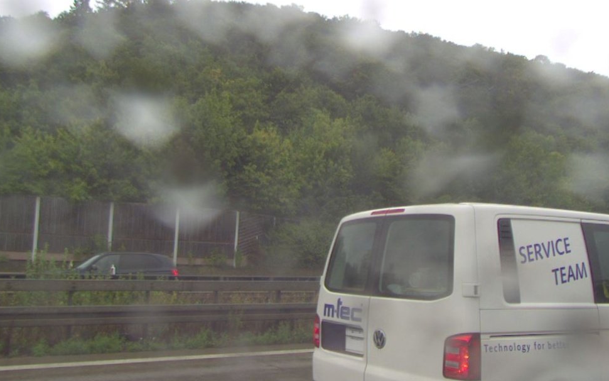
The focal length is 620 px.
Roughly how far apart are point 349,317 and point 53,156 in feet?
111

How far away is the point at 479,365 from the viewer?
3737 mm

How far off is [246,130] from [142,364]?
110 feet

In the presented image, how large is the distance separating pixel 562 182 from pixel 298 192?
92.2 feet

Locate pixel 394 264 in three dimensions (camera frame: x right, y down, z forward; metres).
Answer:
(0.52, 0.41, 3.58)

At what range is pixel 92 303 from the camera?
9.93m

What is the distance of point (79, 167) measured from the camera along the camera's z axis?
34.9 meters

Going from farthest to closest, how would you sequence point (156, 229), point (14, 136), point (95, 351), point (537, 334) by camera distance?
point (156, 229) → point (14, 136) → point (95, 351) → point (537, 334)

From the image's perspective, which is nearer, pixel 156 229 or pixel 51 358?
pixel 51 358

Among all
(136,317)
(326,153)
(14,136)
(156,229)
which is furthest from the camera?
(326,153)

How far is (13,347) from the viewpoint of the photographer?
29.8ft

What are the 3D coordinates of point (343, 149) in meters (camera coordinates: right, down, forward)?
(2.80, -2.83, 46.53)

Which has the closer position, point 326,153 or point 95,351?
point 95,351

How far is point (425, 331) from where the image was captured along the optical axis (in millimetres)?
3574

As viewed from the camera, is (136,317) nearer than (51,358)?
No

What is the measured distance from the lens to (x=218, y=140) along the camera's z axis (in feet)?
128

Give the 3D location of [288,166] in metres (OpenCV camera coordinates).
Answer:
(-1.19, -1.62, 44.62)

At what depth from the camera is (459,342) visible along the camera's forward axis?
3660mm

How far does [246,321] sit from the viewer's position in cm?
339

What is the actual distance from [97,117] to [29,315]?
28.3 m

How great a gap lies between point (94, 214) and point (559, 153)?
1737 inches

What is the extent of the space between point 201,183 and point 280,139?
24.5 ft

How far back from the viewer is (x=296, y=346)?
127 inches
